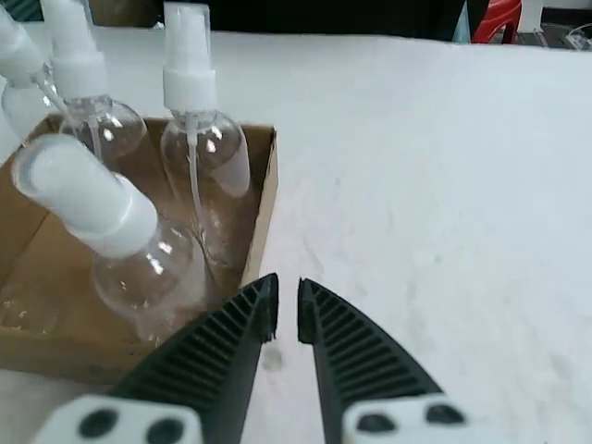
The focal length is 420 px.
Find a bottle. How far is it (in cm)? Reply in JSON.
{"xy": [204, 154], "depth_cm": 21.8}
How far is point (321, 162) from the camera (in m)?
0.347
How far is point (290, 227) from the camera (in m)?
0.301
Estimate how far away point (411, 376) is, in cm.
8.7
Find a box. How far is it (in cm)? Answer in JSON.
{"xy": [89, 346], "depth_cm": 19.2}
